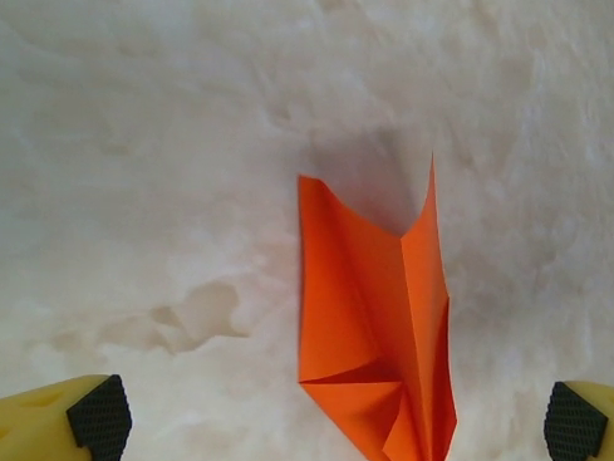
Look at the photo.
the surface at (436, 410) depth estimate (metres): 0.261
nearer to lens (the surface at (477, 441) / the surface at (300, 273)): surface at (300, 273)
greater camera distance (the surface at (607, 19), the surface at (533, 42)): surface at (607, 19)
the surface at (78, 249) distance to camera (metres): 0.191
depth at the surface at (587, 363) (metres): 0.396
true distance the surface at (300, 273) to the surface at (607, 19) (metres): 0.516
